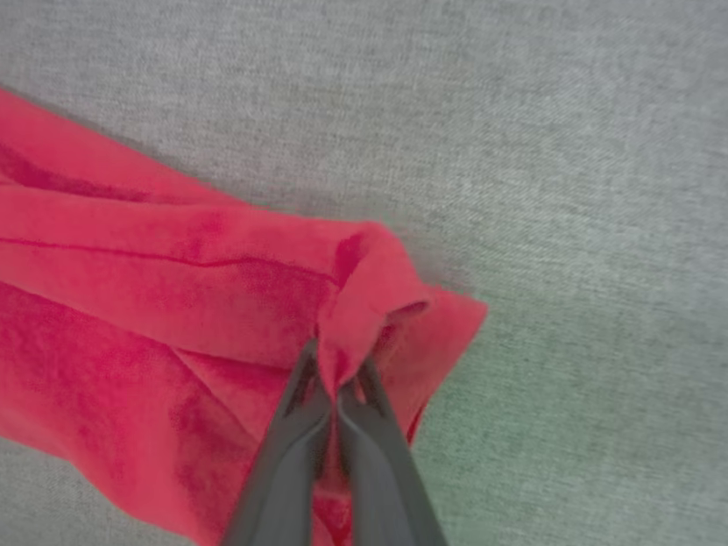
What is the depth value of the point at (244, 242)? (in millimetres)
Roughly 108 millimetres.
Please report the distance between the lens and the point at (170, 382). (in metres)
Somewhere near 0.115 metres.
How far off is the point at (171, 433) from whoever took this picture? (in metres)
That's 0.112 metres.
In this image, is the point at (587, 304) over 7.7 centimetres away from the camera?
yes
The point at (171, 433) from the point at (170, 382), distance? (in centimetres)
Estimated: 1.3 centimetres.
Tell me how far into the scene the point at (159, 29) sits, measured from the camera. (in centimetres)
Looks like 11.9 centimetres.
